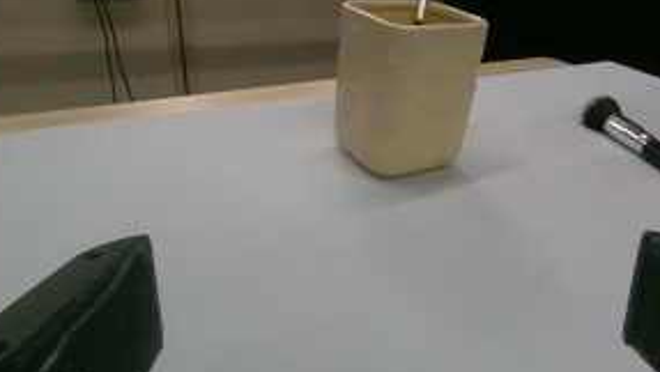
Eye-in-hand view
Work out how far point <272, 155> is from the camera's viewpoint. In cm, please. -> Approx. 38.9 centimetres.
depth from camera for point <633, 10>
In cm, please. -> Approx. 114.8 centimetres.
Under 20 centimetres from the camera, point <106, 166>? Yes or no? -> No.
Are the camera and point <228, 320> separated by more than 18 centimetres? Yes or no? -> Yes.
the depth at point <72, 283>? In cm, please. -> Approx. 7.3 centimetres.
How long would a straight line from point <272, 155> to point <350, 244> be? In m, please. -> Approx. 0.125 metres.
